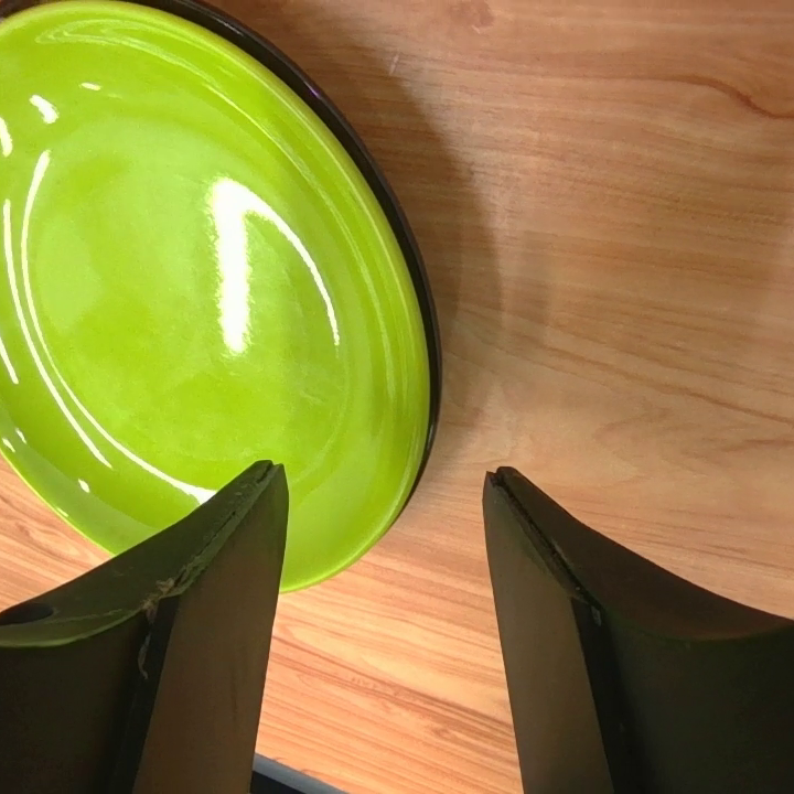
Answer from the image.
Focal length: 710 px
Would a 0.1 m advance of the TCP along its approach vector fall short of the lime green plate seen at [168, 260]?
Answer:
no
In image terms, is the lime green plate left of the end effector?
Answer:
yes
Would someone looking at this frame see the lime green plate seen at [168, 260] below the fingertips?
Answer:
no
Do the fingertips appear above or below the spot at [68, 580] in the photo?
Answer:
above
